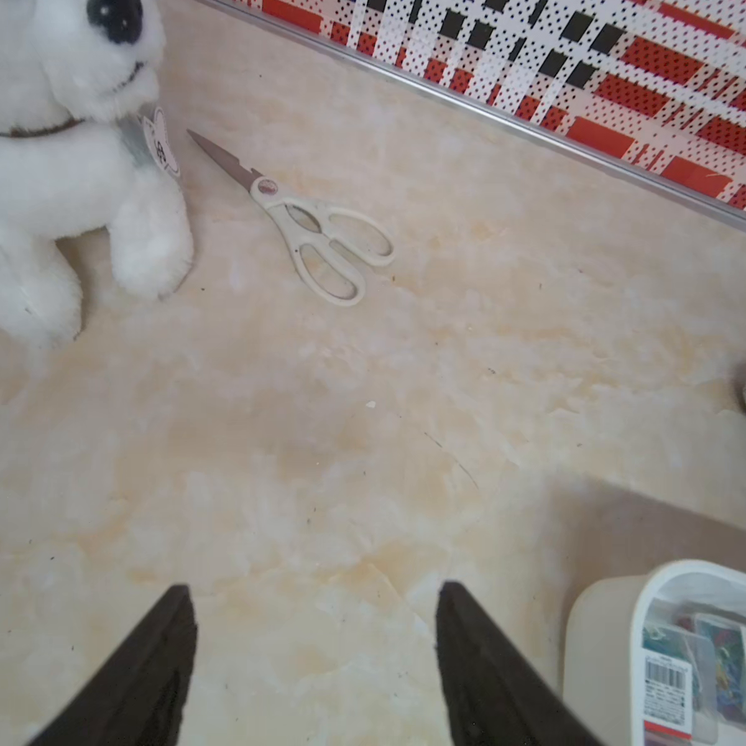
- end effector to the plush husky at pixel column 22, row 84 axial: 0.117 metres
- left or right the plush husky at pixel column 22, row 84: Left
